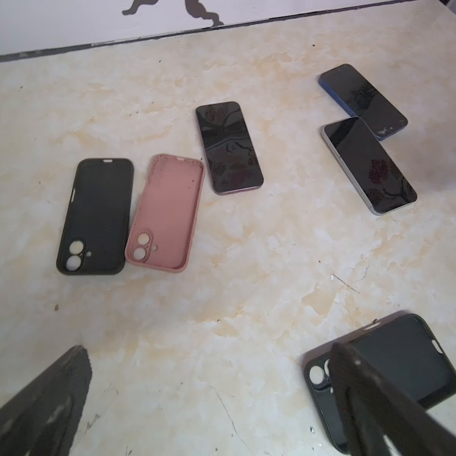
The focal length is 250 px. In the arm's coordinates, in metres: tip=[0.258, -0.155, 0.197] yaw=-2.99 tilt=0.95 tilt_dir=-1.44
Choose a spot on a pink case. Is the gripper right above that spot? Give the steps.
Pink case: at (166, 213)
Where the gripper would land: (199, 362)
Offset right in the picture ≈ -0.043 m
Offset up in the picture ≈ 0.158 m
Picture right, in the arm's axes = (cos(yaw), sin(yaw)) = (cos(-2.99), sin(-2.99)) = (-0.989, -0.151)
Picture up, in the arm's axes = (-sin(yaw), cos(yaw)) = (0.151, -0.989)
Move = offset right * picture right + offset up * picture up = -0.043 * (-0.989, -0.151) + 0.158 * (0.151, -0.989) = (0.066, -0.150) m
Goal = tip + move = (0.258, -0.155) + (0.066, -0.150) = (0.324, -0.305) m
Distance to move = sqrt(0.066^2 + (-0.150)^2) = 0.164 m
Lined up (within 0.02 m)? 0.164 >= 0.02, so no
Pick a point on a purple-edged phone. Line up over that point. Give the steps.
Purple-edged phone: at (228, 148)
Where the gripper would land: (199, 362)
Offset right in the picture ≈ 0.041 m
Offset up in the picture ≈ 0.252 m
Picture right, in the arm's axes = (cos(yaw), sin(yaw)) = (cos(-2.99), sin(-2.99)) = (-0.989, -0.151)
Picture up, in the arm's axes = (-sin(yaw), cos(yaw)) = (0.151, -0.989)
Move = offset right * picture right + offset up * picture up = 0.041 * (-0.989, -0.151) + 0.252 * (0.151, -0.989) = (-0.002, -0.255) m
Goal = tip + move = (0.258, -0.155) + (-0.002, -0.255) = (0.256, -0.410) m
Distance to move = sqrt((-0.002)^2 + (-0.255)^2) = 0.255 m
Lined up to begin with (within 0.02 m)? 0.255 >= 0.02, so no
